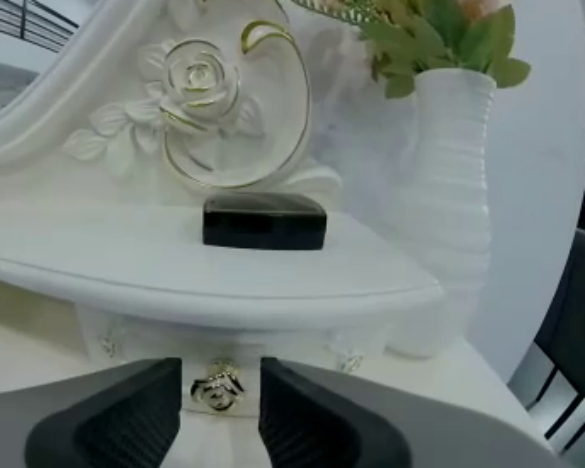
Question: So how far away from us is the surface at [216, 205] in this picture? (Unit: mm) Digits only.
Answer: 131

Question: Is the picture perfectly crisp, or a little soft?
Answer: A little soft

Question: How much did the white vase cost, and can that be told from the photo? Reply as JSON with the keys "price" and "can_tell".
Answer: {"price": null, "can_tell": false}

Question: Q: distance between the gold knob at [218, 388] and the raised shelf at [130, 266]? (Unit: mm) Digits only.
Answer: 72

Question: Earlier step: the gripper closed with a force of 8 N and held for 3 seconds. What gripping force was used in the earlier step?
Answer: The gripper closed with a force of 8 N.

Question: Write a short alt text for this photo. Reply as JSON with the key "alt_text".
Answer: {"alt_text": "A gripper in front of an ornate white piece of furniture with a dark box on its shelf and a white vase of flowers beside it"}

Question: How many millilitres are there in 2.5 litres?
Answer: There are 2,500 millilitres in 2.5 litres.

